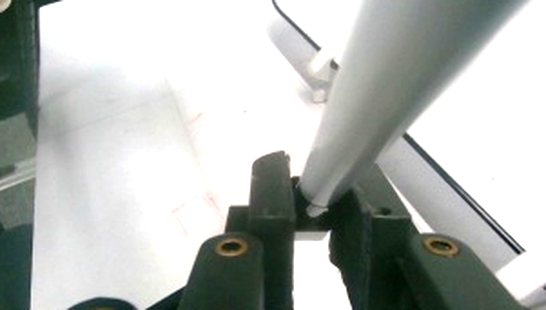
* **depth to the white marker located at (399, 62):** 4.6 centimeters
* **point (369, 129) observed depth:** 6.0 centimeters
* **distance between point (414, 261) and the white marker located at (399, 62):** 3.8 centimeters
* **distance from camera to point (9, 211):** 128.6 centimeters
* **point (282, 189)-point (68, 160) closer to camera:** point (282, 189)
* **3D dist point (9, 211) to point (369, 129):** 151.8 centimeters
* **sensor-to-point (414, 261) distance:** 6.8 centimeters
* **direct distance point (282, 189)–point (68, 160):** 24.4 centimeters
